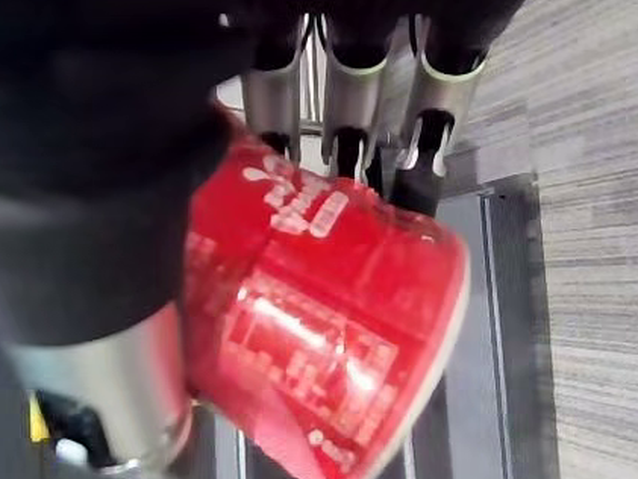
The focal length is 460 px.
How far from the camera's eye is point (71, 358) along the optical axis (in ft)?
0.21

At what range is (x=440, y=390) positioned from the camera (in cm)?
76.4

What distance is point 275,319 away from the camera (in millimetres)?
88

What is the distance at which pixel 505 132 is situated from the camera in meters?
0.80

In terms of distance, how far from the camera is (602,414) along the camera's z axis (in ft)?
2.28

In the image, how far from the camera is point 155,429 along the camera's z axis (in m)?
0.08

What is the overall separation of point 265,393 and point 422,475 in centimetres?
83.1

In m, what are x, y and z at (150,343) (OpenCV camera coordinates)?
(-0.027, 0.016, 0.070)

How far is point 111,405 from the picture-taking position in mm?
72

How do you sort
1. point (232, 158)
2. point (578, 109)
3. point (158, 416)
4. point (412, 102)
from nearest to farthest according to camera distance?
point (158, 416) < point (232, 158) < point (412, 102) < point (578, 109)

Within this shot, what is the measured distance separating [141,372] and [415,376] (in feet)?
0.15

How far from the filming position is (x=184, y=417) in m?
0.09

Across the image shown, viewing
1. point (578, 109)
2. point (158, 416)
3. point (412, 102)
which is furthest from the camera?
point (578, 109)

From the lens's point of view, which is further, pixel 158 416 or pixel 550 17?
pixel 550 17

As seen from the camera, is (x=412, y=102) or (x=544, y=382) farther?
(x=544, y=382)

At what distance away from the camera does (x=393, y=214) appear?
0.336 ft

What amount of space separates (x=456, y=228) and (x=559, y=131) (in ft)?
0.70

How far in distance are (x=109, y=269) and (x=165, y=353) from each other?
0.02 m

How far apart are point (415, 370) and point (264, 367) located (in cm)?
2.8

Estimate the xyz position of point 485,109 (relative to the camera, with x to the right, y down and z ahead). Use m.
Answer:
(0.285, -0.224, 0.827)

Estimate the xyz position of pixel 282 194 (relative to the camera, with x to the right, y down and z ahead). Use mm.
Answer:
(-8, -10, 100)

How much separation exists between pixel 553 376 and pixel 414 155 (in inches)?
28.91

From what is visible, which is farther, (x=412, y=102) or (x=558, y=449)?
(x=558, y=449)
